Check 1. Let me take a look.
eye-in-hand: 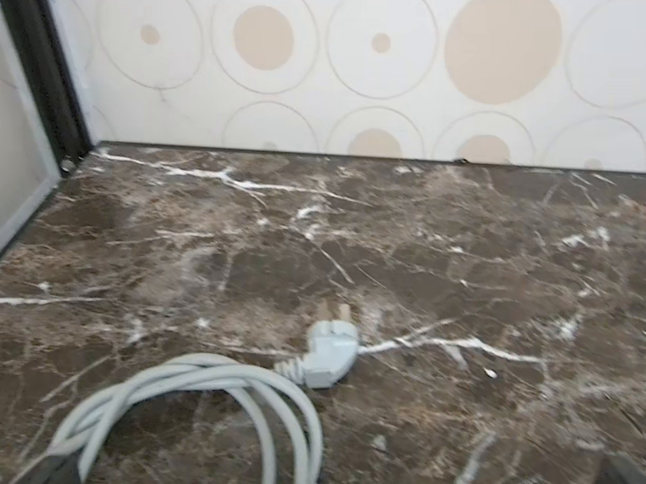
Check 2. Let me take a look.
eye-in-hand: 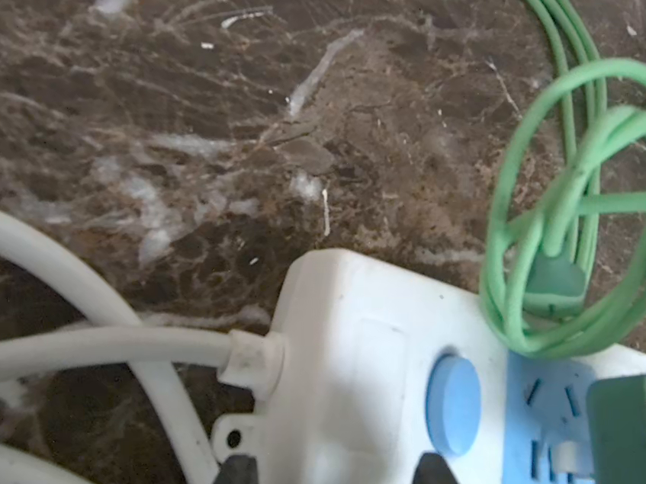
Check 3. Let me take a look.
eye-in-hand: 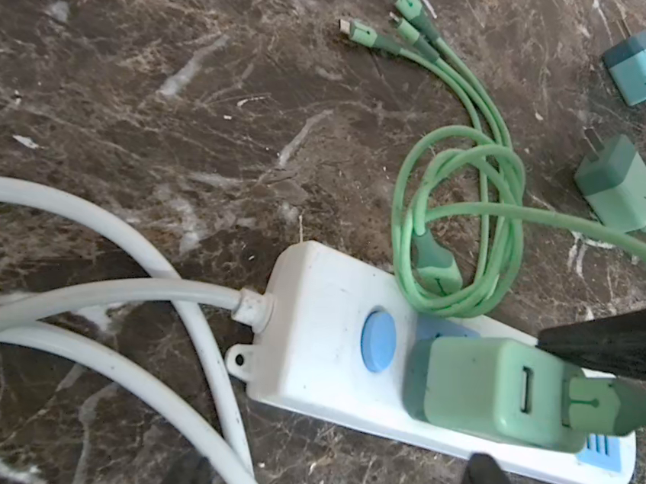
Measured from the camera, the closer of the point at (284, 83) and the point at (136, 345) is the point at (136, 345).
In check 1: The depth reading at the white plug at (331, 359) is 12.1 inches.
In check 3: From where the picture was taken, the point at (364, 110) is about 9.8 inches away.
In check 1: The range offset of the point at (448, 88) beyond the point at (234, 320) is 5.1 inches.
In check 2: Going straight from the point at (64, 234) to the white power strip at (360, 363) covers 2.7 inches.
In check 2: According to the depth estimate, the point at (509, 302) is 4.5 inches from the camera.
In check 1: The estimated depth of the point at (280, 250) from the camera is 15.9 inches.
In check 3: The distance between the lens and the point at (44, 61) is 7.0 inches.
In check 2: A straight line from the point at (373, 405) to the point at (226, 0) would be 4.2 inches long.
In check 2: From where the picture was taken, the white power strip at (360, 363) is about 4.3 inches away.
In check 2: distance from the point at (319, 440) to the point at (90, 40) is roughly 3.9 inches
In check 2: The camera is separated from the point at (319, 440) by 4.0 inches.
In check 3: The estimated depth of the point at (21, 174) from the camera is 6.6 inches.
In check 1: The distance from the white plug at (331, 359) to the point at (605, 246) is 9.7 inches.
